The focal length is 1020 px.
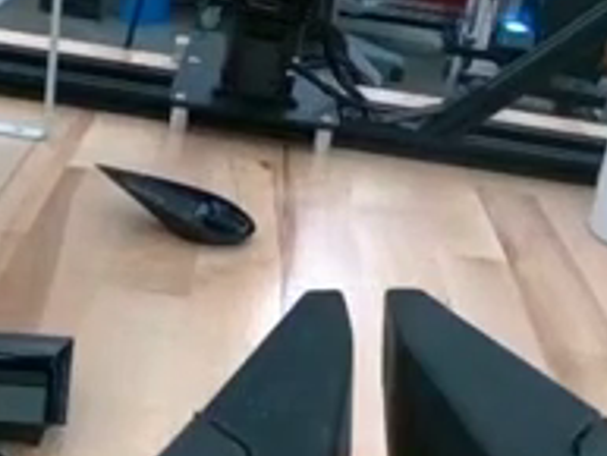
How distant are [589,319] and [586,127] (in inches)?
11.08

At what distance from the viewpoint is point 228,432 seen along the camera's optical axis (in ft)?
0.241

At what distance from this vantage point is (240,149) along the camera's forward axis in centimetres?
72.9

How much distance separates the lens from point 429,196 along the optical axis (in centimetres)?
70.6

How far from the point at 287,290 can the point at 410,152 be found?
264mm

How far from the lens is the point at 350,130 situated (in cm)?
76.1

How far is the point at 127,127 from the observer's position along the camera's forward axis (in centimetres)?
73.0

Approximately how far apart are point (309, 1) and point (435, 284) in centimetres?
24.9

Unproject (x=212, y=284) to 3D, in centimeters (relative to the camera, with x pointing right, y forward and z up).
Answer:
(-4.8, 53.3, -2.9)

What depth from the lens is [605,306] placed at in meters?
0.592

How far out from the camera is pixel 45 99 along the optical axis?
2.331 feet

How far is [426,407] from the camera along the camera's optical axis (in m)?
0.087

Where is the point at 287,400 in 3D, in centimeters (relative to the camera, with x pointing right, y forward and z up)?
(-0.1, 7.9, -1.3)

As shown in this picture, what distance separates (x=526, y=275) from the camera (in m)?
0.610

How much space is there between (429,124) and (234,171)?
6.63 inches

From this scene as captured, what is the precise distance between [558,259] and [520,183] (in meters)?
0.126

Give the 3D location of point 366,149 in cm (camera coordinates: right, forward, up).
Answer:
(4.7, 77.1, 6.0)
